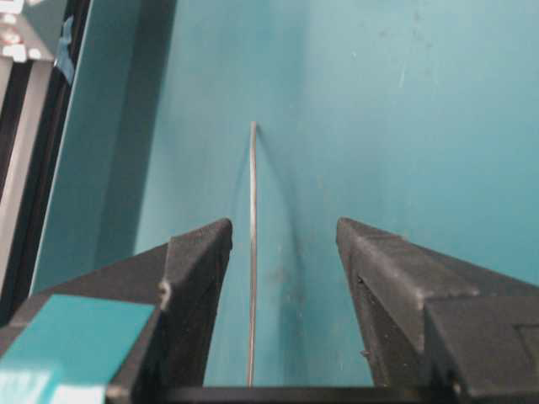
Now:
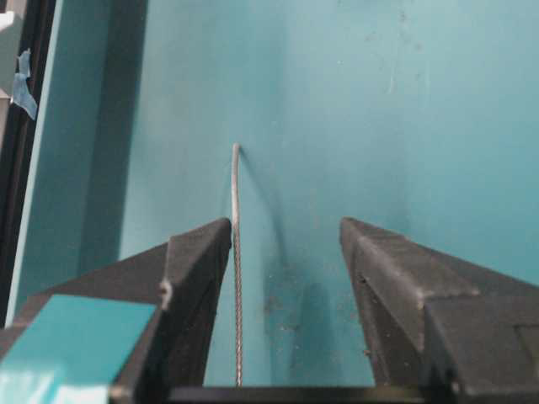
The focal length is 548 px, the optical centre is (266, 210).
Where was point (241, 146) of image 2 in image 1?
[258, 126]
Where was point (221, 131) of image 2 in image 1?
[242, 110]
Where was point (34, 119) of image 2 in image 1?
[70, 85]
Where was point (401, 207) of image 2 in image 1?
[403, 192]
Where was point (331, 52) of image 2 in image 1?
[348, 44]
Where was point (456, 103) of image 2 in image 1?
[459, 101]
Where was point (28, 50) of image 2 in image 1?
[71, 16]
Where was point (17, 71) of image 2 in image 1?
[61, 36]
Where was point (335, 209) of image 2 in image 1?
[343, 189]
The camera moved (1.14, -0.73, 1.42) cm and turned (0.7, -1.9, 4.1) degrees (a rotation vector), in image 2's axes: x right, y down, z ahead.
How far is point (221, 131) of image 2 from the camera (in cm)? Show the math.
Match in image 1: (242, 110)
Lens distortion: small
Corrected for the turn = (242, 110) rotated by (-0.7, 1.9, -4.1) degrees = (253, 118)
Disparity in x = 253 - 221 = 32 px
Pixels from centre = 253 - 266 = -13 px
Depth = (focal length * move right - pixels from centre * move ahead) / disparity = (548 * 1.14 - (-13) * 1.42) / 32 = (624.72 - (-18.46)) / 32 = 643.18 / 32 = 20.1 cm
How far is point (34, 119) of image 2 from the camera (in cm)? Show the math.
Match in image 1: (70, 85)
Lens distortion: small
Corrected for the turn = (70, 85) rotated by (-0.7, 1.9, -4.1) degrees = (83, 107)
Disparity in x = 83 - 34 = 49 px
Pixels from centre = 83 - 266 = -183 px
Depth = (focal length * move right - pixels from centre * move ahead) / disparity = (548 * 1.14 - (-183) * 1.42) / 49 = (624.72 - (-259.86)) / 49 = 884.58 / 49 = 18.1 cm
